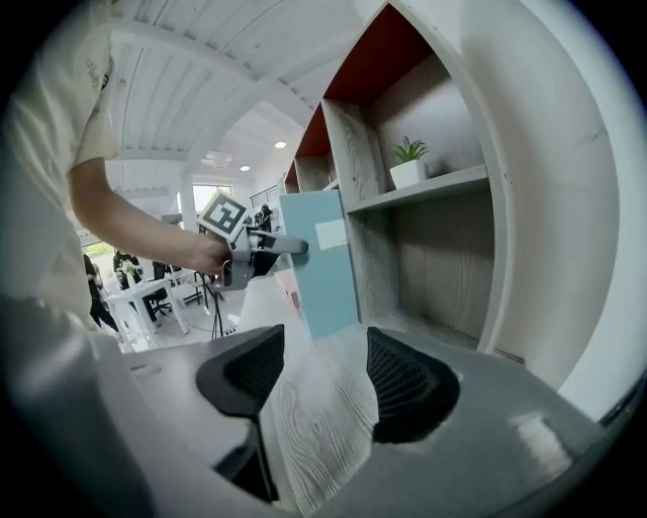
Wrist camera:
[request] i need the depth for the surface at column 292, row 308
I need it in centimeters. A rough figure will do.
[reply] About 50 centimetres
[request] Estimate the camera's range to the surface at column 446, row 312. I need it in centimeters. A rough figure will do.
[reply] About 26 centimetres
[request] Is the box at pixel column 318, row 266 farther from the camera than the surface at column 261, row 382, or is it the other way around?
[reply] The box at pixel column 318, row 266
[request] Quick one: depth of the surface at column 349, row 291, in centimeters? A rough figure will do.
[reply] About 34 centimetres
